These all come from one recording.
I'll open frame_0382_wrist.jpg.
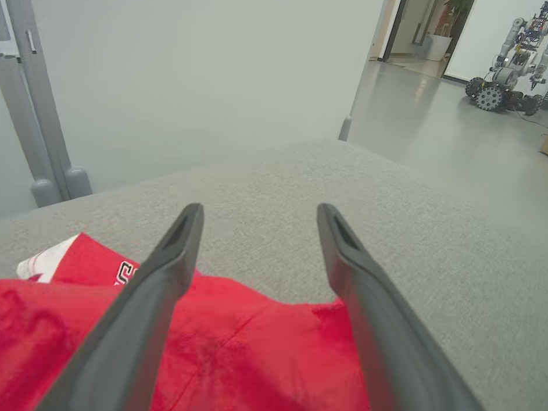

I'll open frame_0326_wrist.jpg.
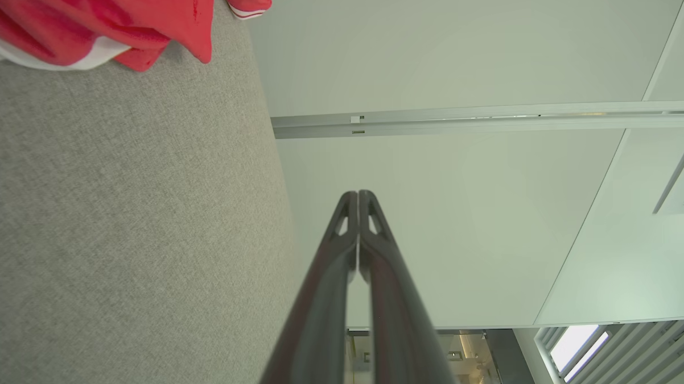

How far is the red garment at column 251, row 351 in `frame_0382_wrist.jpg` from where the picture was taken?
~6.0 inches

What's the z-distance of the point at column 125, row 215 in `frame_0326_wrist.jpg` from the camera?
~6.5 inches

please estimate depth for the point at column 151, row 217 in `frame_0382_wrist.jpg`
~11.7 inches

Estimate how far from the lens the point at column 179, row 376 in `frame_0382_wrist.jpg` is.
~5.4 inches

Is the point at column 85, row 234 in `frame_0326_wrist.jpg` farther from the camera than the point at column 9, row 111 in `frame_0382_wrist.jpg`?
no

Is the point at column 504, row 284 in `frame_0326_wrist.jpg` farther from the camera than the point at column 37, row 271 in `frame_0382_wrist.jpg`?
yes

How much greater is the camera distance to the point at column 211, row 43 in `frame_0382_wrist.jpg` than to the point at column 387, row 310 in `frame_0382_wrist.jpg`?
~21.6 inches

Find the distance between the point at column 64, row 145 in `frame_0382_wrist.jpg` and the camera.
~20.6 inches

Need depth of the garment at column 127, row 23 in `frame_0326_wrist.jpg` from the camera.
~5.2 inches

